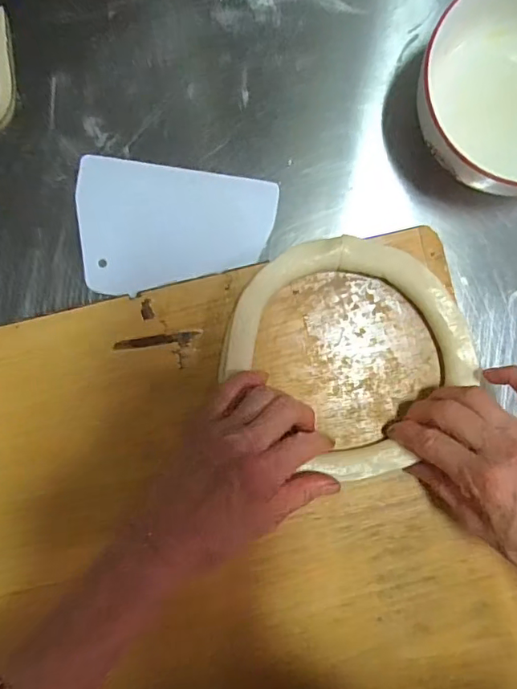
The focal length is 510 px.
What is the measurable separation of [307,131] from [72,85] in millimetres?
186

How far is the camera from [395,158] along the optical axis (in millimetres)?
395

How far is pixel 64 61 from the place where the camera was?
15.71 inches

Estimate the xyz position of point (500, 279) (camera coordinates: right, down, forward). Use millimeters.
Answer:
(184, -49, 390)

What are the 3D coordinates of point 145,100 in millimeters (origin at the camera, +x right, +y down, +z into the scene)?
(-86, -187, 393)

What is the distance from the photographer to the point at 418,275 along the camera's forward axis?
0.37 metres

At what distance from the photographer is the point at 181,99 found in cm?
39.2

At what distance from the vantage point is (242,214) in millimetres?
389

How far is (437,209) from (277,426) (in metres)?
0.21

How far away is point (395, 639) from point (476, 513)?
0.420ft

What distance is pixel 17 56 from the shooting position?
40.4 centimetres

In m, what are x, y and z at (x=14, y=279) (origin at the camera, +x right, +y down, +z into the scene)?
(-0.187, -0.050, 0.393)

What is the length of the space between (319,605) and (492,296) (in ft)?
0.87

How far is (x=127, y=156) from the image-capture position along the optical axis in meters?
0.40

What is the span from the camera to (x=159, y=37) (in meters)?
0.39

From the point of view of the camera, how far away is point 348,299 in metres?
0.38

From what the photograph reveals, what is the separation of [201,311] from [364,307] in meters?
0.12

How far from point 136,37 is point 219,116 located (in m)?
0.09
